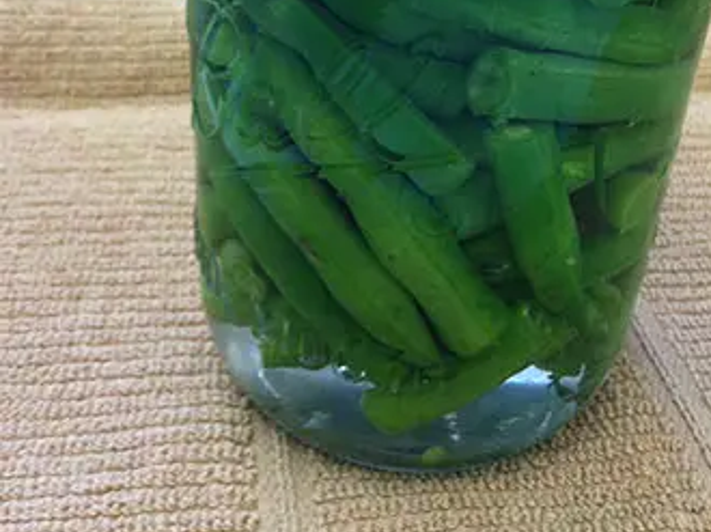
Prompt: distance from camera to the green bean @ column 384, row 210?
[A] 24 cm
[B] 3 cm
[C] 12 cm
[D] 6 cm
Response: [A] 24 cm

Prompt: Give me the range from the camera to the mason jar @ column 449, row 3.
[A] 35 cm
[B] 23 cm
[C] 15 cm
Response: [B] 23 cm

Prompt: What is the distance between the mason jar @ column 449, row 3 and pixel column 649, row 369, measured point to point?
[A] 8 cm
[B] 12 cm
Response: [A] 8 cm

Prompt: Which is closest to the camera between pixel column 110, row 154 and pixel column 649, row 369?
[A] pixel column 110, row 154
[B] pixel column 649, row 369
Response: [B] pixel column 649, row 369

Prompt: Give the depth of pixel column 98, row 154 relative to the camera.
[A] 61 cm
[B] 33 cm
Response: [B] 33 cm

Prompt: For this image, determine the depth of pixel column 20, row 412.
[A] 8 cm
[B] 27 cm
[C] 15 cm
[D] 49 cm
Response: [B] 27 cm

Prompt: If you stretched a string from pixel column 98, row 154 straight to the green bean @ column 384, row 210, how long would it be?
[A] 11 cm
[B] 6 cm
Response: [A] 11 cm

